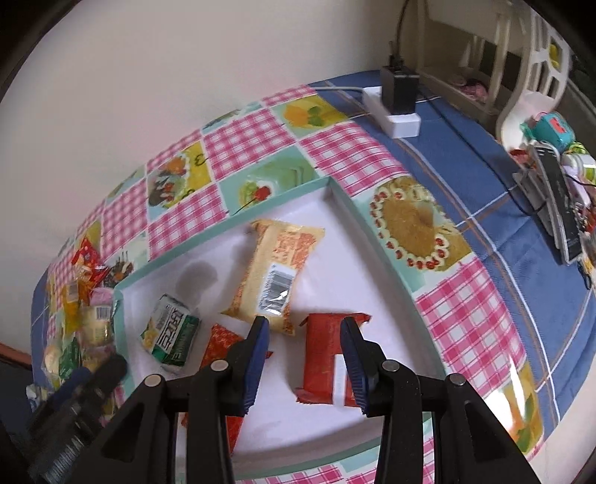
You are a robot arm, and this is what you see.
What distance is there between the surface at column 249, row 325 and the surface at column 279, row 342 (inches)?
1.2 in or so.
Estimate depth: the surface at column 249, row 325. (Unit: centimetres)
Roughly 19.8 cm.
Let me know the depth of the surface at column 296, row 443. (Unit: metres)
Somewhere near 0.151 m.
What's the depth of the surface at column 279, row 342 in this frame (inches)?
Depth: 7.4 in.
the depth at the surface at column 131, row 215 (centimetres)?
It's roughly 29.7 cm from the lens.
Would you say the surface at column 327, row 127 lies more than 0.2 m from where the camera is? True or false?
true
